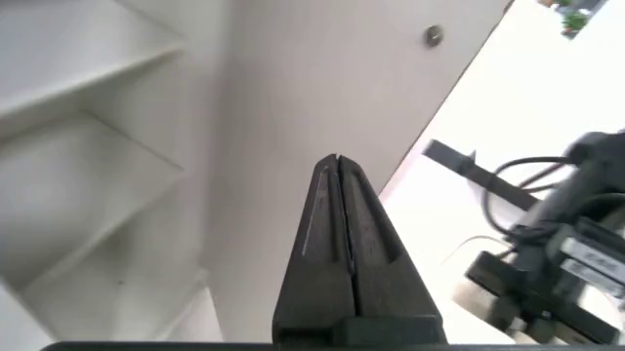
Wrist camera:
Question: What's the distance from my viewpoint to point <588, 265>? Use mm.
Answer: 220 millimetres

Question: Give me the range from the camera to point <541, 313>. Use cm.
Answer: 27.7 centimetres

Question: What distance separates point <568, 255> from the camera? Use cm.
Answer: 22.9 centimetres

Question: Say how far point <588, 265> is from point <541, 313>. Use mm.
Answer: 81 millimetres

